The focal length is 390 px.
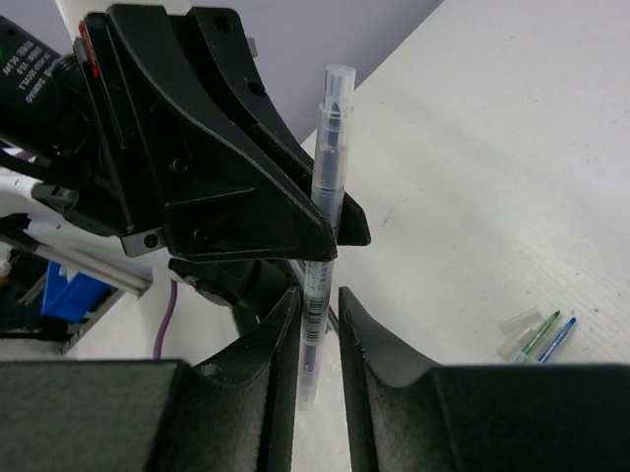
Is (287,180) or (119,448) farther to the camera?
(287,180)

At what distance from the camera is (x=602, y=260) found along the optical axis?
30.8 centimetres

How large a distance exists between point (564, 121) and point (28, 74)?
43.7cm

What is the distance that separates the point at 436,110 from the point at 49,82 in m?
0.431

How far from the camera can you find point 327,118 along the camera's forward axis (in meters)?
0.102

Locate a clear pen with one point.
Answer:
(332, 147)

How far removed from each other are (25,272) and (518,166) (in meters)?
1.449

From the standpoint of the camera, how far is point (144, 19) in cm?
14.0

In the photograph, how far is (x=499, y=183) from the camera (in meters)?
0.397

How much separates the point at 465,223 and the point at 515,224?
49 mm

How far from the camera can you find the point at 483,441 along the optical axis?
0.030m

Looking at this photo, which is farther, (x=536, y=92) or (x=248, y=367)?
(x=536, y=92)

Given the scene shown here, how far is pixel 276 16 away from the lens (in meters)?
0.576

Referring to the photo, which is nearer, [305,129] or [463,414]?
[463,414]

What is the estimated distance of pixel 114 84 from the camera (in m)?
0.142

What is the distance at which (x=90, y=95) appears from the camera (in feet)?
0.495

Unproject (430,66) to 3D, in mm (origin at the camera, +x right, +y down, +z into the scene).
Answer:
(154, -251, 550)

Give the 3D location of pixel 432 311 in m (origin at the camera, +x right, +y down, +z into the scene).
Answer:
(0.107, 0.067, 0.376)

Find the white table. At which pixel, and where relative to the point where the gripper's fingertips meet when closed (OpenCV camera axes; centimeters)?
(512, 147), offset (20.2, -11.8, 25.9)
